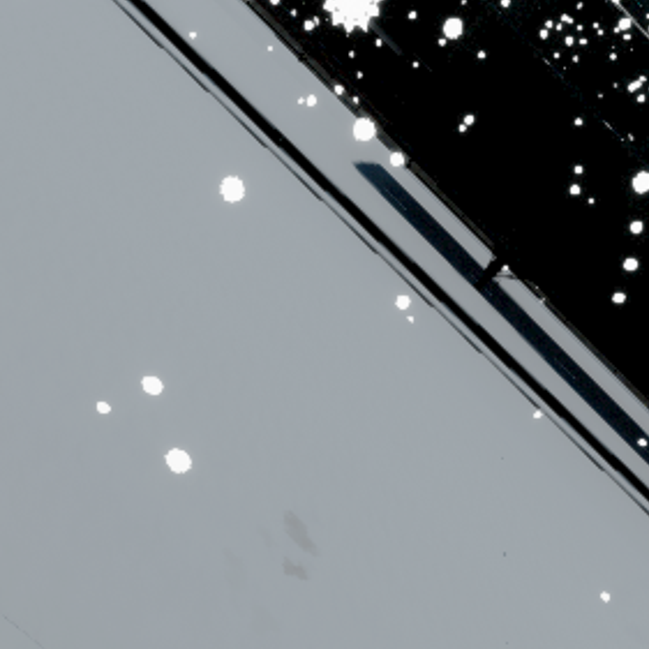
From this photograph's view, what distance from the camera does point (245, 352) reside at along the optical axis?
6.88 meters

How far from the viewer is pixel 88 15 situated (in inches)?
449

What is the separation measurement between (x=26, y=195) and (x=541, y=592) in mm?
6211

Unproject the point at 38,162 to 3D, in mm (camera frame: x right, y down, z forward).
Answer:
(-2541, -1362, 6843)

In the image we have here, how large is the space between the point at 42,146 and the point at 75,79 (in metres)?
2.25

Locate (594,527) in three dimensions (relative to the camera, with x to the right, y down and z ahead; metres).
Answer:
(3.89, 2.96, 10.40)

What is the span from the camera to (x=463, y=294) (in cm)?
1427

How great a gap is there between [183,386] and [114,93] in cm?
533

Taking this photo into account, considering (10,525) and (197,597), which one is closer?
(10,525)

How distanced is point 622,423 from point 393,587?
1235 cm

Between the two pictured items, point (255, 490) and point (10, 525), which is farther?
point (255, 490)

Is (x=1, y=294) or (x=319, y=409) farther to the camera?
(x=319, y=409)

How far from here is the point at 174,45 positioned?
1328cm

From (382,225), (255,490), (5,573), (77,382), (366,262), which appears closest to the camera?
(5,573)

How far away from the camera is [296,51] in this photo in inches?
869

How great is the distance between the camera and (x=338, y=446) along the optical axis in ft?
22.1

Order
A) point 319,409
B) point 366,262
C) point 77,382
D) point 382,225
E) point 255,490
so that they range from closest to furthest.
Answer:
point 77,382, point 255,490, point 319,409, point 366,262, point 382,225

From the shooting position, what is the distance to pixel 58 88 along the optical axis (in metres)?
8.48

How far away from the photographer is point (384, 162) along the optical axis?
68.0 ft

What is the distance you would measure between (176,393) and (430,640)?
8.91ft

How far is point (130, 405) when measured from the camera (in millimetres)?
5034

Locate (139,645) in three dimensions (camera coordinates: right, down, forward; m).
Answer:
(-0.95, 1.64, 3.52)

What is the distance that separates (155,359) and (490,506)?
446cm
